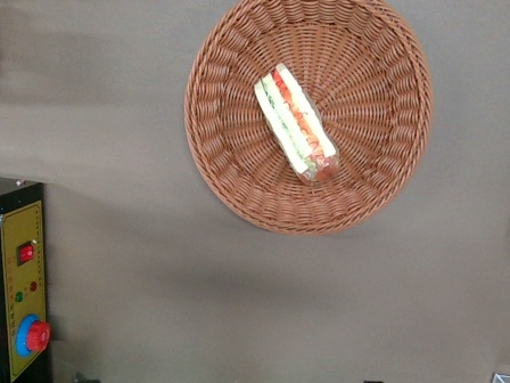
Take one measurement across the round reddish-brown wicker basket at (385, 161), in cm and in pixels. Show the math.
Physical size ≈ 29.3 cm
Edges: (183, 106), (432, 106)
Apparent size = 432 - 183 = 249 px
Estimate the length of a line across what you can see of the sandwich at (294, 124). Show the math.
Physical size ≈ 5.3 cm
Edges: (275, 135), (317, 112)
Apparent size = √((317 - 275)² + (135 - 112)²) = 48 px
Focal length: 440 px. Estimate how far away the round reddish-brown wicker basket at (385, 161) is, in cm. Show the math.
Depth = focal length × physical size / apparent size = 440 × 29.3 / 249 = 51.8 cm
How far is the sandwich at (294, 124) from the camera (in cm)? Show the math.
Depth = focal length × physical size / apparent size = 440 × 5.3 / 48 = 48.6 cm
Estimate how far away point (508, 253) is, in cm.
62.6
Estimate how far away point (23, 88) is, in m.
0.576
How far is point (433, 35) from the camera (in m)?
0.544
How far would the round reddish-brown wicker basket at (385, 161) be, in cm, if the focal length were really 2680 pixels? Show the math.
Depth = focal length × physical size / apparent size = 2680 × 29.3 / 249 = 315.4 cm
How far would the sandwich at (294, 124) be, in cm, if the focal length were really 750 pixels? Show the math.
Depth = focal length × physical size / apparent size = 750 × 5.3 / 48 = 82.8 cm
